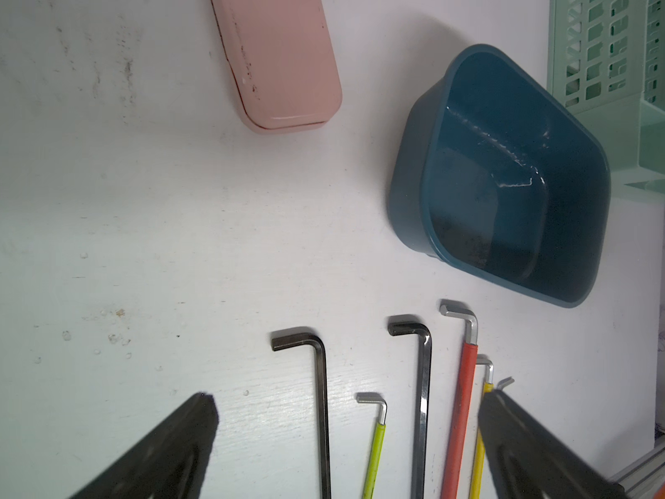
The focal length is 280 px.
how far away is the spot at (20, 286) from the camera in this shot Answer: The camera is 16.7 cm from the spot at (20, 286).
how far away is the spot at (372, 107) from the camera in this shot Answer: The camera is 24.4 cm from the spot at (372, 107).
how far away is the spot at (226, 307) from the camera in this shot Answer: The camera is 20.7 cm from the spot at (226, 307).
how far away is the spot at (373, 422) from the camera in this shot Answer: The camera is 25.7 cm from the spot at (373, 422).
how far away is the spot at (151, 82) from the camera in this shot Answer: The camera is 18.5 cm from the spot at (151, 82).
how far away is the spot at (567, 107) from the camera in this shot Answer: The camera is 32.5 cm from the spot at (567, 107).
